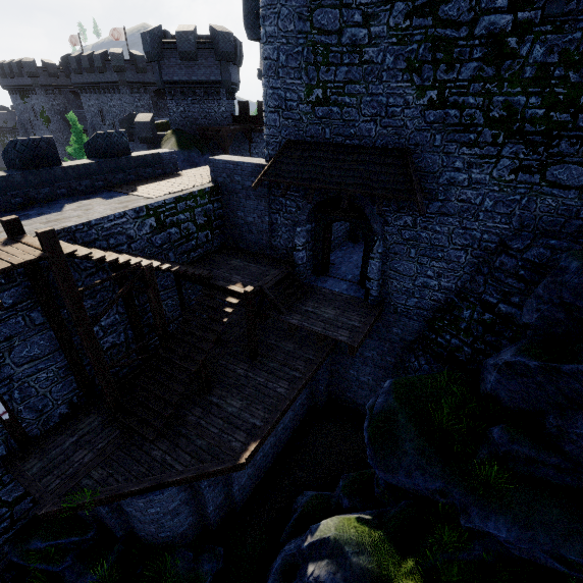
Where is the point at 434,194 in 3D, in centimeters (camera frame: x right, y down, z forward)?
(445, -301, 1032)

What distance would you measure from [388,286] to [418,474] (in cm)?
636

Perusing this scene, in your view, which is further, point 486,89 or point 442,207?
point 442,207

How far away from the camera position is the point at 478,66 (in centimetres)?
858

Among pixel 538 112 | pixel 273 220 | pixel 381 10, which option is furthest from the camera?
pixel 273 220

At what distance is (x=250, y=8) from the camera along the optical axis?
16.7m

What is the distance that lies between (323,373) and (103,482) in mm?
9223

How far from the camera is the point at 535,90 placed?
8.23m

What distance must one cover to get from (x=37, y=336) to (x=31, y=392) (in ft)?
5.89

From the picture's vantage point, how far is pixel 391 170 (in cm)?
1030

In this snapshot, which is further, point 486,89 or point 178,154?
point 178,154

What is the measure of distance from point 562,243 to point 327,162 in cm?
714

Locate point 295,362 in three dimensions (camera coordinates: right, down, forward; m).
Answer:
(0.15, 2.91, 13.25)

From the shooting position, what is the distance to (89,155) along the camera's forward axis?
45.5ft

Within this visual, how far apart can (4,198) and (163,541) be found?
12.4m

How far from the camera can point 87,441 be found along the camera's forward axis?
10.00 metres

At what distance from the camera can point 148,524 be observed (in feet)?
31.2

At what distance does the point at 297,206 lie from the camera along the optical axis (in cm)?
1301

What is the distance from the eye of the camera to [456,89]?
29.5ft

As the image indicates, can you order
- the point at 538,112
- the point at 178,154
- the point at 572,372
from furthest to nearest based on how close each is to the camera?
the point at 178,154 > the point at 538,112 > the point at 572,372

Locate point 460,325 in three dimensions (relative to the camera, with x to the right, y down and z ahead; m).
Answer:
(5.70, 1.17, 11.06)

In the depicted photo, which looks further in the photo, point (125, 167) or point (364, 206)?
point (125, 167)

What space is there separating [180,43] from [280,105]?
20.0 m
